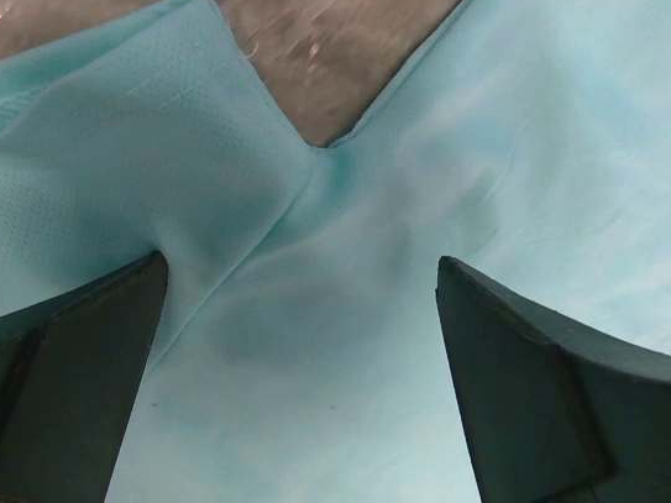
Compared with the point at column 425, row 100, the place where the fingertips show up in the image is lower.
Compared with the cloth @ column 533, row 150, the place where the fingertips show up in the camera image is lower.
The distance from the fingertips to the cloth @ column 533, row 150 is 9.8 centimetres.
